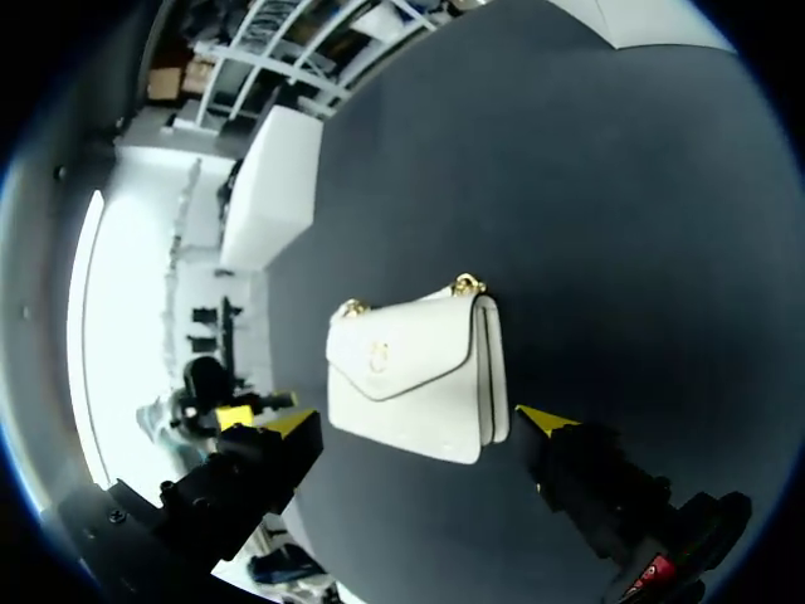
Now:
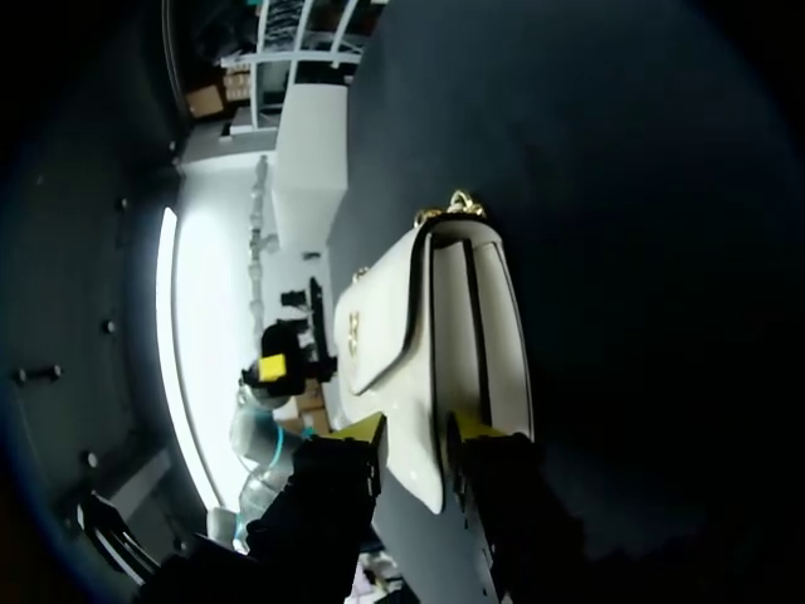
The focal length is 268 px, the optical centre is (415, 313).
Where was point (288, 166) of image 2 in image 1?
[264, 192]
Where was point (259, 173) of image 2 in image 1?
[191, 176]
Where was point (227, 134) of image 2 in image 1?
[170, 124]
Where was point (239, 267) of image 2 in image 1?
[155, 272]
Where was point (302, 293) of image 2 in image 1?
[213, 311]
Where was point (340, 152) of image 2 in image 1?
[307, 188]
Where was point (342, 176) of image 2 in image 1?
[309, 212]
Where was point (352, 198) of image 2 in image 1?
[318, 235]
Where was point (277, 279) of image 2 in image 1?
[190, 293]
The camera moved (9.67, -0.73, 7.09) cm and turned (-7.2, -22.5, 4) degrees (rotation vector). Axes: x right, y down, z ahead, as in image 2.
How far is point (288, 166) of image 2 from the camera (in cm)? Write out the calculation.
Same point in image 1: (264, 192)
Lens distortion: too large to triangulate
Estimated depth ≈ 39.7 cm
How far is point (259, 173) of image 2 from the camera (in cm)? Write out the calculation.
Same point in image 1: (191, 176)
Lens distortion: too large to triangulate
Estimated depth ≈ 184.0 cm
